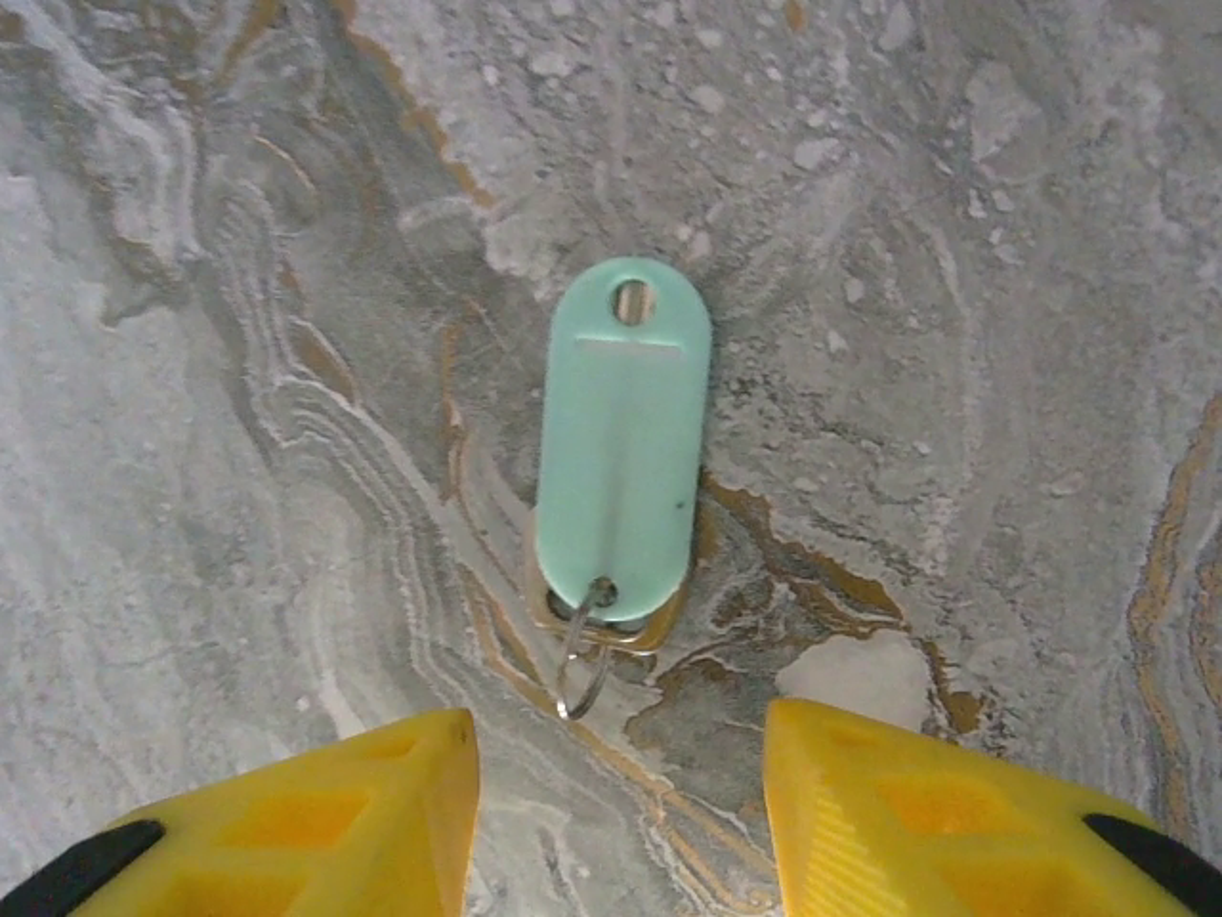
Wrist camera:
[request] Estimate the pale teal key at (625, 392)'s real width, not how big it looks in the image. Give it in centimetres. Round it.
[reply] About 2 centimetres, judging by the image.
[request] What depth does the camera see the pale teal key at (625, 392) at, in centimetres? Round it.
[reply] Close to 10 centimetres.
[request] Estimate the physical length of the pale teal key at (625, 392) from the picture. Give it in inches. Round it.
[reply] close to 2 inches
